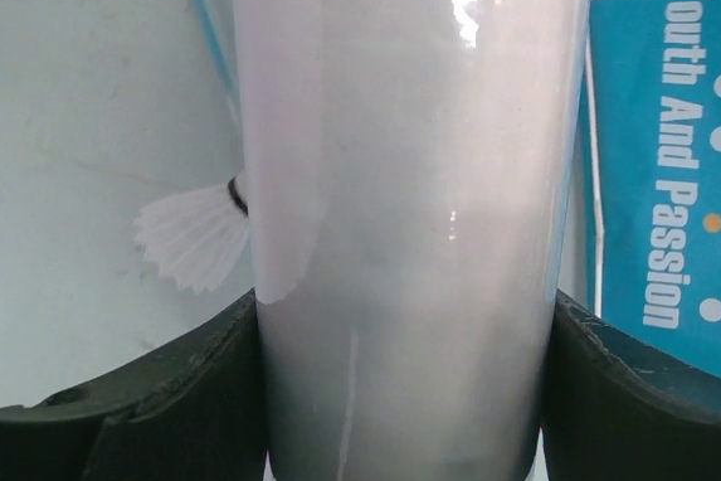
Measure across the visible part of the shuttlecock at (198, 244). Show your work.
True size ≈ 5.9 cm
Edges: (184, 192), (211, 290)
Apparent size = √((211 - 184)² + (290 - 192)²) = 102 px
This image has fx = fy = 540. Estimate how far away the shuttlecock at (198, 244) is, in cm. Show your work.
Distance from the camera = focal length · true size / apparent size = 540 · 5.9 / 102 = 31.2 cm
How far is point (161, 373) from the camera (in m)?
0.08
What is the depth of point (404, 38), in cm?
7.6
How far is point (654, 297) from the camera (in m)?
0.25
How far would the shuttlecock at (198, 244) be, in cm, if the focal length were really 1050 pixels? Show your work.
Distance from the camera = focal length · true size / apparent size = 1050 · 5.9 / 102 = 60.7 cm
